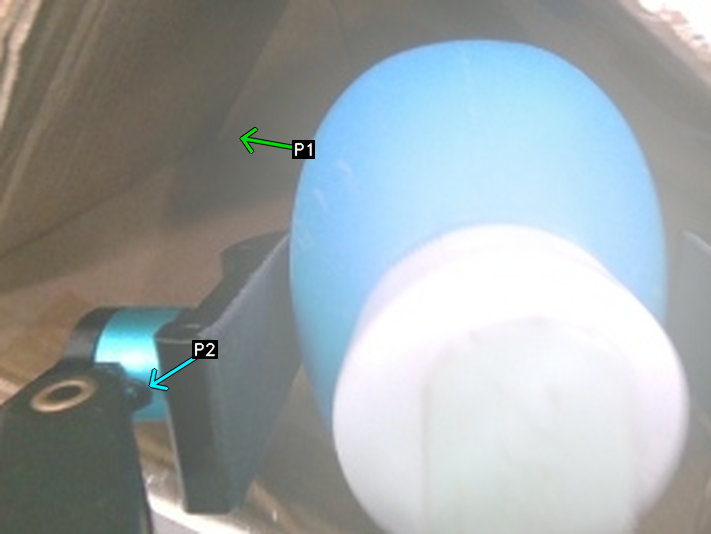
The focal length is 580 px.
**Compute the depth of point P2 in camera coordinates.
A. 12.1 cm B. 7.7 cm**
B

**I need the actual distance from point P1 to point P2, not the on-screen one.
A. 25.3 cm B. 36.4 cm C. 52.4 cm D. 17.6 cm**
D

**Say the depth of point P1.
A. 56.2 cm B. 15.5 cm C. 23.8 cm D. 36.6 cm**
C

